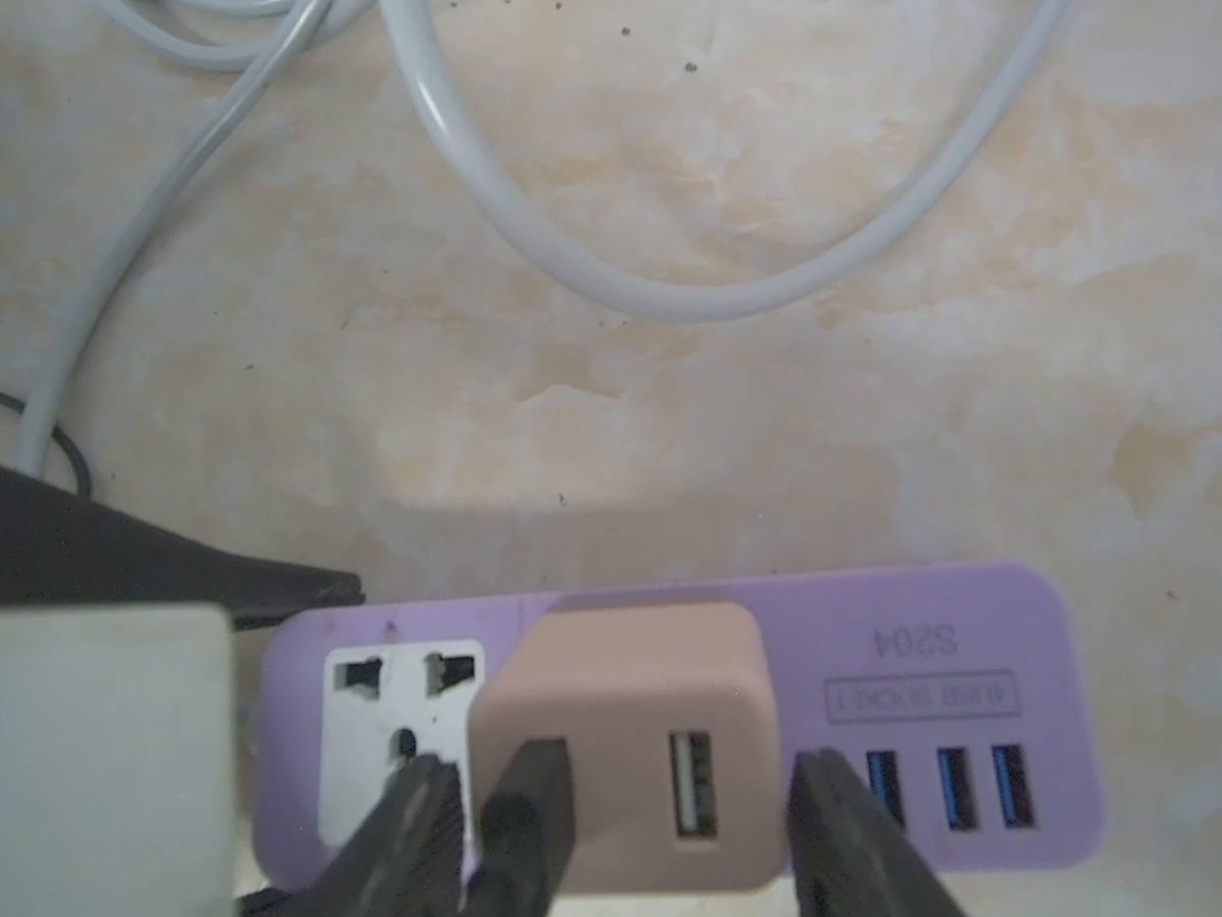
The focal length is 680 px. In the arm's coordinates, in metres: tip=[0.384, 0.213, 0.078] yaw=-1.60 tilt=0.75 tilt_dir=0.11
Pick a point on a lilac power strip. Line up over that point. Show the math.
Lilac power strip: pixel (979, 672)
Going straight down, the gripper lands at: (630, 749)
Error right in the image ≈ 0.057 m
Error up in the image ≈ 0.008 m
Image right, in the arm's axes = (cos(yaw), sin(yaw)) = (cos(-1.60), sin(-1.60)) = (-0.029, -1.000)
Image up, in the arm's axes = (-sin(yaw), cos(yaw)) = (1.000, -0.029)
Move = error right · image right + error up · image up = 0.057 · (-0.029, -1.000) + 0.008 · (1.000, -0.029) = (0.006, -0.057) m
Goal = tip + move = (0.384, 0.213) + (0.006, -0.057) = (0.390, 0.156) m
Length of the move = √(0.006² + (-0.057)²) = 0.057 m
Lined up before the move (within 0.02 m)? 0.057 ≥ 0.02, so no
